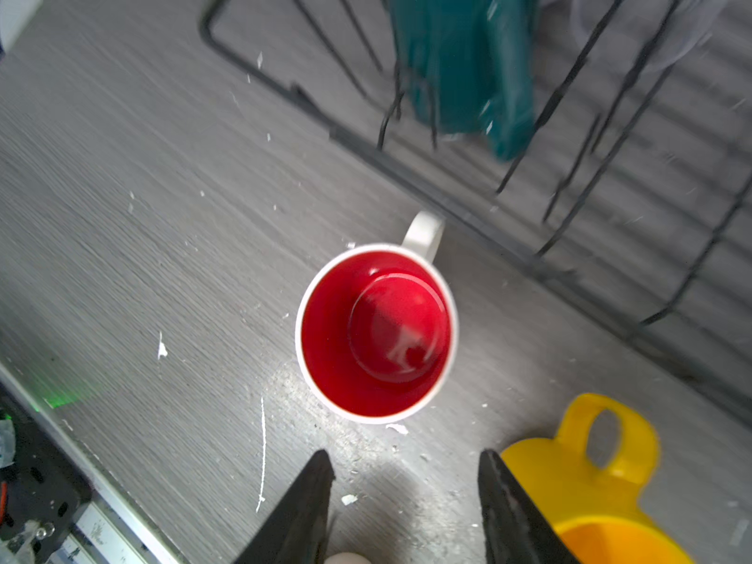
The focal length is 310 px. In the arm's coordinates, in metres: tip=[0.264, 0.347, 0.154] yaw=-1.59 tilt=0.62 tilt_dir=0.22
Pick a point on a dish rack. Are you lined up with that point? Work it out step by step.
Dish rack: pixel (685, 202)
Where the gripper would land if lowered straight down: (423, 413)
Offset right in the picture: about 0.176 m
Offset up in the picture: about 0.118 m
Picture right, in the arm's axes = (cos(yaw), sin(yaw)) = (cos(-1.59), sin(-1.59)) = (-0.019, -1.000)
Picture up, in the arm's axes = (-sin(yaw), cos(yaw)) = (1.000, -0.019)
Move = offset right * picture right + offset up * picture up = 0.176 * (-0.019, -1.000) + 0.118 * (1.000, -0.019) = (0.115, -0.178) m
New position = tip + move = (0.264, 0.347) + (0.115, -0.178) = (0.379, 0.169) m
Distance to move = sqrt(0.115^2 + (-0.178)^2) = 0.212 m
Lined up (within 0.02 m)? 0.212 >= 0.02, so no
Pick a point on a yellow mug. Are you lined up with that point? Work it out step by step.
Yellow mug: pixel (584, 498)
Where the gripper would land if lowered straight down: (423, 413)
Offset right in the picture: about 0.071 m
Offset up in the picture: about -0.032 m
Picture right, in the arm's axes = (cos(yaw), sin(yaw)) = (cos(-1.59), sin(-1.59)) = (-0.019, -1.000)
Picture up, in the arm's axes = (-sin(yaw), cos(yaw)) = (1.000, -0.019)
Move = offset right * picture right + offset up * picture up = 0.071 * (-0.019, -1.000) + (-0.032) * (1.000, -0.019) = (-0.033, -0.070) m
New position = tip + move = (0.264, 0.347) + (-0.033, -0.070) = (0.231, 0.277) m
Distance to move = sqrt((-0.033)^2 + (-0.070)^2) = 0.077 m
Lined up (within 0.02 m)? 0.077 >= 0.02, so no
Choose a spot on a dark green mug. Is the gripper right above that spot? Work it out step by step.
Dark green mug: pixel (462, 42)
Where the gripper would land if lowered straight down: (423, 413)
Offset right in the picture: about 0.023 m
Offset up in the picture: about 0.159 m
Picture right, in the arm's axes = (cos(yaw), sin(yaw)) = (cos(-1.59), sin(-1.59)) = (-0.019, -1.000)
Picture up, in the arm's axes = (-sin(yaw), cos(yaw)) = (1.000, -0.019)
Move = offset right * picture right + offset up * picture up = 0.023 * (-0.019, -1.000) + 0.159 * (1.000, -0.019) = (0.159, -0.026) m
New position = tip + move = (0.264, 0.347) + (0.159, -0.026) = (0.423, 0.321) m
Distance to move = sqrt(0.159^2 + (-0.026)^2) = 0.161 m
Lined up (within 0.02 m)? 0.161 >= 0.02, so no
